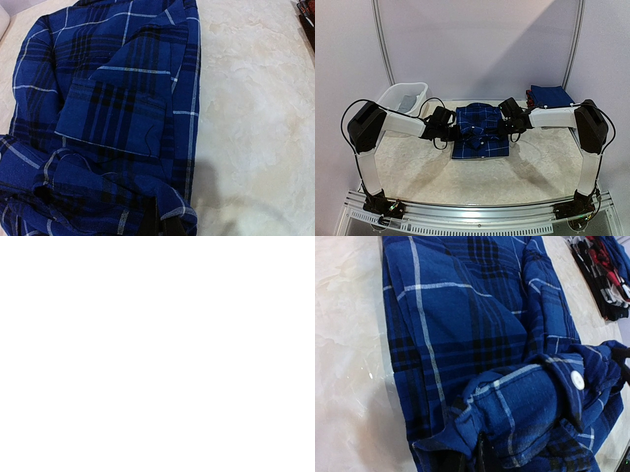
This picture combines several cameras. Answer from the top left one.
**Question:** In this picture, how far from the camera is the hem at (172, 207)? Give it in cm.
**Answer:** Around 7.5 centimetres.

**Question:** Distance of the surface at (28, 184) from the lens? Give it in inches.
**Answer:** Estimated at 4.1 inches.

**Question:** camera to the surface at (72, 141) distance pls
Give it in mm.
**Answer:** Roughly 134 millimetres.

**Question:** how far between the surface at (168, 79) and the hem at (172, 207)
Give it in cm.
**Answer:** Best guess: 11.8 centimetres.

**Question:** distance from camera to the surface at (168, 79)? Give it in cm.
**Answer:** Close to 16.1 centimetres.

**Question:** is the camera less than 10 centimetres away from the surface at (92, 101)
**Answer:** Nope

